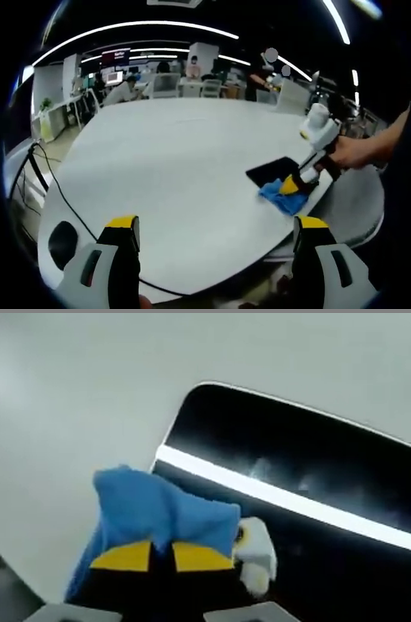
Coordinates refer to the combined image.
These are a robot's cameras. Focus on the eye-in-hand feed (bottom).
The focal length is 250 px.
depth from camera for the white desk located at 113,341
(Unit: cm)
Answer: 19.0 cm.
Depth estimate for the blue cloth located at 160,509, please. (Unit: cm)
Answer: 11.9 cm.
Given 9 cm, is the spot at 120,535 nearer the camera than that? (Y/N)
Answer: N.
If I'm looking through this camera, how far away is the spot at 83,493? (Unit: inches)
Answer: 6.1 in.
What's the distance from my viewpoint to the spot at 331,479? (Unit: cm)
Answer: 13.5 cm.
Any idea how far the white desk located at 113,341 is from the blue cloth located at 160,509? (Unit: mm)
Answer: 159 mm.
